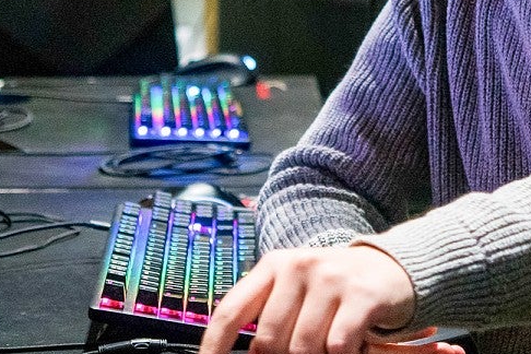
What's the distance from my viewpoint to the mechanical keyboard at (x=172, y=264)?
5.7 feet
